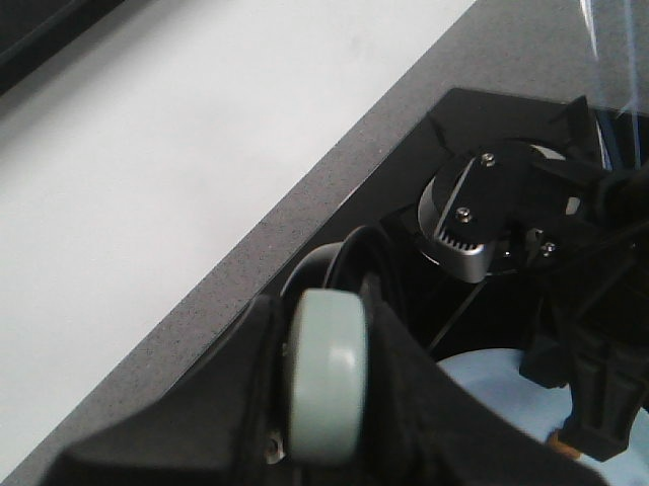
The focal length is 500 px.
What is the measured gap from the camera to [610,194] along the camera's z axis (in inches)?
8.62

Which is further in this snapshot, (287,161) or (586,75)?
(287,161)

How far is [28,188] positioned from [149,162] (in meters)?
0.117

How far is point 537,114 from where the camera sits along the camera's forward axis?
55.7 centimetres

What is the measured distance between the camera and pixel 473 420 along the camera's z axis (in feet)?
0.235

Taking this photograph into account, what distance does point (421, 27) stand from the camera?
0.729 meters

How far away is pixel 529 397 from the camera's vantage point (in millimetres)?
313

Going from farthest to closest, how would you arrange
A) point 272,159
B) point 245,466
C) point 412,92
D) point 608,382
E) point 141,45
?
1. point 412,92
2. point 272,159
3. point 141,45
4. point 608,382
5. point 245,466

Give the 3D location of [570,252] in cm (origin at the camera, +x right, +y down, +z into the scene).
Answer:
(11.3, 1.5, 23.1)

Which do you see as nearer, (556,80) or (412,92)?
(556,80)

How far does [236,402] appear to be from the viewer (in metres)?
0.073

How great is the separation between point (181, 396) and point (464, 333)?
37.2 cm

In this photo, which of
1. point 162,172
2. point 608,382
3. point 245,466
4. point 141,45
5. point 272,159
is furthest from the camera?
point 272,159

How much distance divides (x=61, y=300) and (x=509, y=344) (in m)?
0.452

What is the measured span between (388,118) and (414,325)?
0.348m

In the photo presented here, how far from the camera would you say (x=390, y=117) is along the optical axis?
693 millimetres

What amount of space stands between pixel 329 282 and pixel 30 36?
15.63 inches

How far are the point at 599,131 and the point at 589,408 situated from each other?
367 mm

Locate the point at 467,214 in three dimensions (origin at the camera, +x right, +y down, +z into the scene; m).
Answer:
(0.066, -0.003, 0.232)

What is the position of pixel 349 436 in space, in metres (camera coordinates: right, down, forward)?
(0.004, 0.040, 0.092)

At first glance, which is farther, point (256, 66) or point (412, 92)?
point (412, 92)

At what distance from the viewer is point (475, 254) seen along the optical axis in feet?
0.762

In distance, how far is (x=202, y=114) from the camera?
56.4 cm
